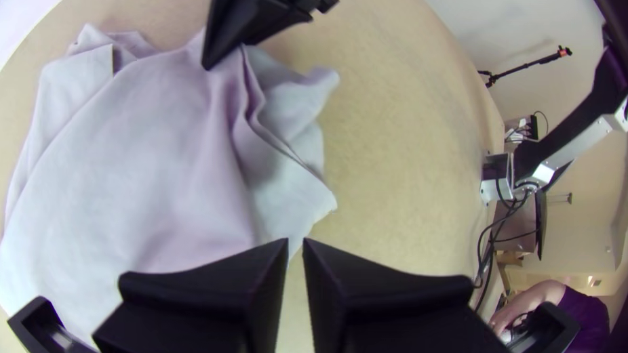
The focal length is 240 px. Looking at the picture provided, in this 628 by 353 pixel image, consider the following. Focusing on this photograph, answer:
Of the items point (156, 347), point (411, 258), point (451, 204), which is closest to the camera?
point (156, 347)

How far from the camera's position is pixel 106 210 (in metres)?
0.117

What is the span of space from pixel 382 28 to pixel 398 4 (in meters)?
0.119

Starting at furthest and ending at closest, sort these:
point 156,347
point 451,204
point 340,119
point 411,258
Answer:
point 451,204, point 411,258, point 340,119, point 156,347

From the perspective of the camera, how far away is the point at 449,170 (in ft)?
0.981

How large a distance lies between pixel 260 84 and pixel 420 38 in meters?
0.315

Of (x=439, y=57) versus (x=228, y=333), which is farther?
(x=439, y=57)

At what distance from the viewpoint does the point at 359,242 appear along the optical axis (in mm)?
213

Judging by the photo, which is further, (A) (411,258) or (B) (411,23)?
(B) (411,23)

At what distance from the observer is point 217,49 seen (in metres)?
0.137

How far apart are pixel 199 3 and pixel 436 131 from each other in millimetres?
327

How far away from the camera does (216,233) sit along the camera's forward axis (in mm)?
147

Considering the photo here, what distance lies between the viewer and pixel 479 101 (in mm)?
403

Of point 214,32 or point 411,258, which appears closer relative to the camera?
point 214,32

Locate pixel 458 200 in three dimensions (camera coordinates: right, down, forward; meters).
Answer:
(0.221, 0.035, 0.306)

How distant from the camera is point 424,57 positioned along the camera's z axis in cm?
31.1

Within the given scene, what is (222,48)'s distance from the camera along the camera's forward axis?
136 millimetres

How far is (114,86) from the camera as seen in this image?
0.116 meters

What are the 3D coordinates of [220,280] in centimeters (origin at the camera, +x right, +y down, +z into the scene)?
(-2.2, 2.5, 4.8)

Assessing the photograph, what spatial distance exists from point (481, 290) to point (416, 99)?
0.384 metres

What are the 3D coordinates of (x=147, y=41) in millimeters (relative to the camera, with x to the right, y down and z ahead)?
(-141, -120, 140)

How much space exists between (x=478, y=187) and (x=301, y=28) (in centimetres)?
38.0
